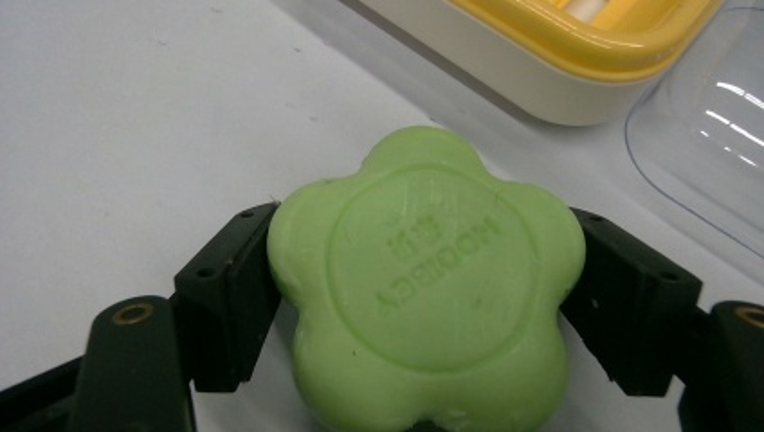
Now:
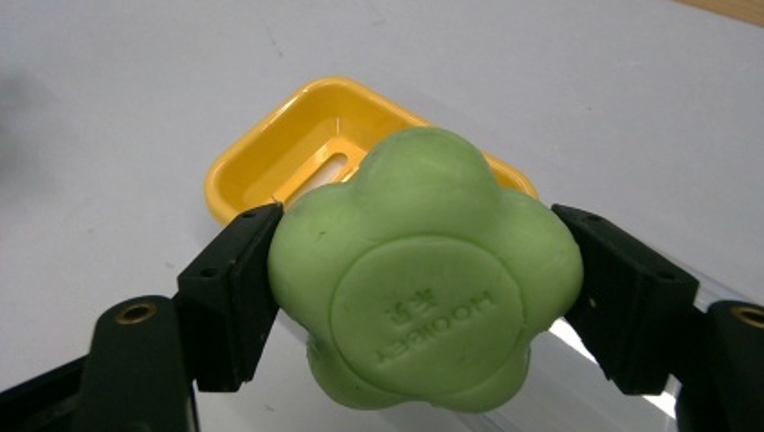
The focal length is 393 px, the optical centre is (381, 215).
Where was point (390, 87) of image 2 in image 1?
out of view
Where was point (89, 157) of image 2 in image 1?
out of view
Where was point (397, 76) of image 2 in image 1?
out of view
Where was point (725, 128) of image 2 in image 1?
out of view
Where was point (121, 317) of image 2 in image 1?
on the gripper
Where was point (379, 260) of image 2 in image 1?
moved
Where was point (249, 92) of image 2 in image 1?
out of view
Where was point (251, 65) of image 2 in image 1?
out of view
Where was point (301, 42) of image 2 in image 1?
out of view
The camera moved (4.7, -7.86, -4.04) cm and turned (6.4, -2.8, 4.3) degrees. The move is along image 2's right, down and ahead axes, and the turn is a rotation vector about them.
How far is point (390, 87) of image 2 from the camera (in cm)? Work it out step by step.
Match in image 1: out of view, so can't triangulate
Estimated depth ≈ 24.0 cm
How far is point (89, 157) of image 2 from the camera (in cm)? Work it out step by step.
Match in image 1: out of view, so can't triangulate
Estimated depth ≈ 23.0 cm
